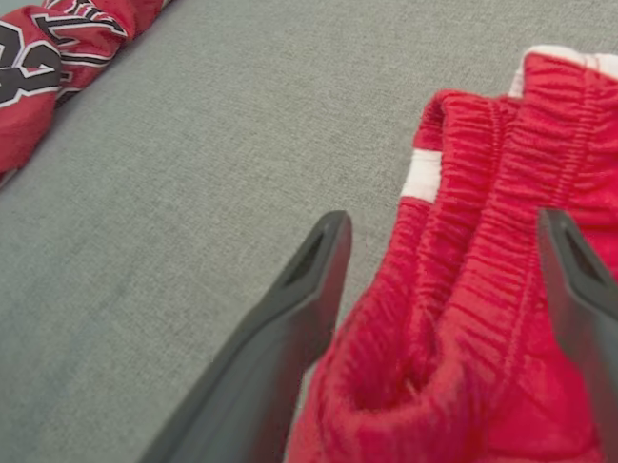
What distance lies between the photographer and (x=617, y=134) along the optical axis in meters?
0.096

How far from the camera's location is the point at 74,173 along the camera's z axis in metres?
0.301

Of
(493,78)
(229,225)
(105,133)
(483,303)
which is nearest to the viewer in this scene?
(483,303)

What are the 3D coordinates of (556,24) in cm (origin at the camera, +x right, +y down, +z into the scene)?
(10.7, -9.1, 18.1)

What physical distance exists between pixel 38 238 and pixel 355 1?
0.706ft

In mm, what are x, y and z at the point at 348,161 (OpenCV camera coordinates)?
(16, -29, 193)

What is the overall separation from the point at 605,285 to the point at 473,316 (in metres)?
0.034

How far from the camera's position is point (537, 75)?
0.345 feet

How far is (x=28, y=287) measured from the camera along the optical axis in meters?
0.263

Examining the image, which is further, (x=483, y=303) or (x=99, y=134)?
(x=99, y=134)

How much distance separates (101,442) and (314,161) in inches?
4.94

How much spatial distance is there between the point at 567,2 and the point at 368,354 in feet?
0.614

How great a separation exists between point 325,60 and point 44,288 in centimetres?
17.2

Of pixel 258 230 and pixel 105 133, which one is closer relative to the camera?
pixel 258 230

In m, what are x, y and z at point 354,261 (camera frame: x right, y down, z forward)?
(0.016, 0.011, 0.164)

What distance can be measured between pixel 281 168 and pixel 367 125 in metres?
0.042

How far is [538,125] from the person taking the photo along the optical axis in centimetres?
10.4

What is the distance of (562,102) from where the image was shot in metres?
0.101

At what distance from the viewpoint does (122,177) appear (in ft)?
0.890

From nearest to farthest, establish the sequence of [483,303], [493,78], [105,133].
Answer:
[483,303] → [493,78] → [105,133]

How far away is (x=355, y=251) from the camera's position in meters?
0.167

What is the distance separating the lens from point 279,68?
0.260 m

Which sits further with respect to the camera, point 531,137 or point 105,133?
point 105,133
